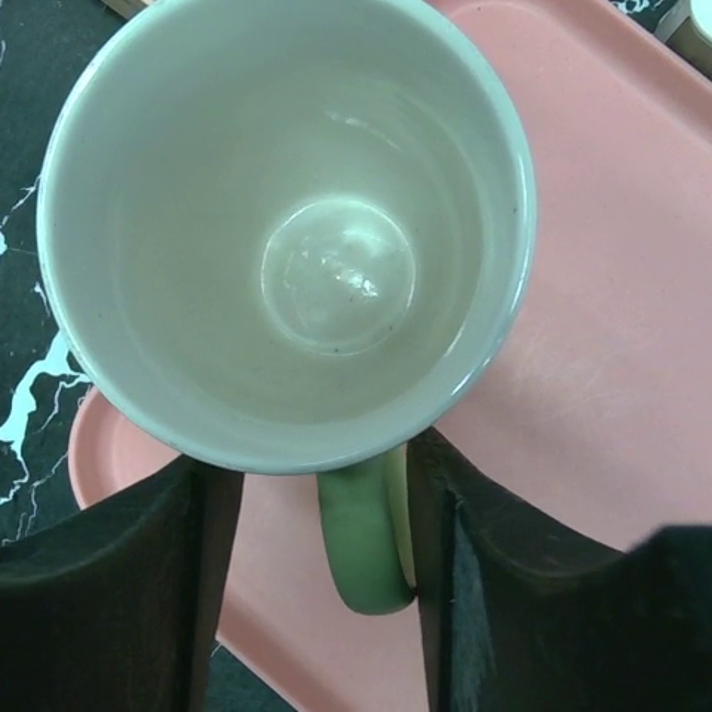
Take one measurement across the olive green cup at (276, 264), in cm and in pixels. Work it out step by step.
Physical size ≈ 7.7 cm
Endpoints: (42, 178), (498, 346)
Size in the image = sqrt((498 - 42)^2 + (346 - 178)^2) = 486 px
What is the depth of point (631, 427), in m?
0.196
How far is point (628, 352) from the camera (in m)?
0.196
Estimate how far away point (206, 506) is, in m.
0.101
